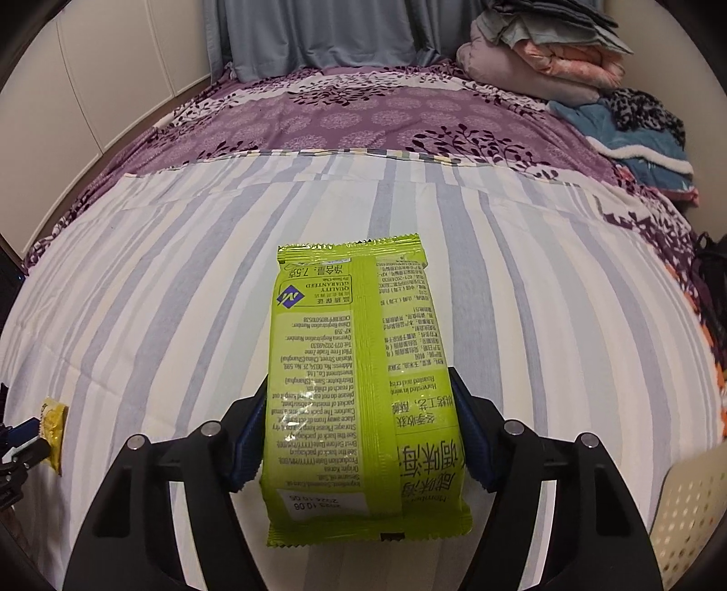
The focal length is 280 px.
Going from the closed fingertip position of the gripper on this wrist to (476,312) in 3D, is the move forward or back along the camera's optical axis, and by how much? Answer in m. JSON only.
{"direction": "forward", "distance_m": 0.048}

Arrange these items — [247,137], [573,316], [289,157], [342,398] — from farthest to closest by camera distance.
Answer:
[247,137] > [289,157] > [573,316] > [342,398]

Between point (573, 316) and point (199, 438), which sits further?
point (573, 316)

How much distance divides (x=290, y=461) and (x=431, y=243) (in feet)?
0.630

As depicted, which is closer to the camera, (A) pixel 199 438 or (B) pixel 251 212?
(A) pixel 199 438

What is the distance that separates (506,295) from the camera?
18.4cm

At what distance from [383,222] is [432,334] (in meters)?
0.160

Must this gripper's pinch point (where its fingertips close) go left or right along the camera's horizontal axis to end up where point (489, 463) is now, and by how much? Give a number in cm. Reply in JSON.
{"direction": "right", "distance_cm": 3.4}

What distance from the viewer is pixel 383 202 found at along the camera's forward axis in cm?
26.4

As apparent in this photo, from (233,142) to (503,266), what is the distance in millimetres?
646

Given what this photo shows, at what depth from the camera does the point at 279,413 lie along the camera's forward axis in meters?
0.085

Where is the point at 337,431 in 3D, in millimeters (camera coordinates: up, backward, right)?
(-41, -81, -8)

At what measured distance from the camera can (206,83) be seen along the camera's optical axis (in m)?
0.870

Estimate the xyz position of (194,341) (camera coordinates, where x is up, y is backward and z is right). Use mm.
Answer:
(-30, -172, -120)

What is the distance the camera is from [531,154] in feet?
1.533

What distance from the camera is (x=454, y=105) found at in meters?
0.608

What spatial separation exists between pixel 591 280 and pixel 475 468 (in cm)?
22.0

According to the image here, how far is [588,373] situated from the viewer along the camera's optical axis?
139 millimetres

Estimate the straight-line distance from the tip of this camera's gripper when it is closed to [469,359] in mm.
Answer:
68

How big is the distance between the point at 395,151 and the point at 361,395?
460 mm

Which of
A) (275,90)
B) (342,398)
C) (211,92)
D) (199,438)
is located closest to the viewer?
(199,438)

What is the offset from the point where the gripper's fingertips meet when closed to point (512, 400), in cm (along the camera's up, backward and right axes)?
(-2.1, -0.8, 8.5)

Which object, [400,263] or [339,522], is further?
[400,263]

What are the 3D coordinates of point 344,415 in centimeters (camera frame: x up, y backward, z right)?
(-3.7, -8.5, -0.6)

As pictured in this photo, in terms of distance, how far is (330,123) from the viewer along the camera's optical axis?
54.2cm

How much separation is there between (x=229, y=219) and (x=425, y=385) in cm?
25.8

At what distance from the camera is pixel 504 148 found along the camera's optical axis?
47.5 cm
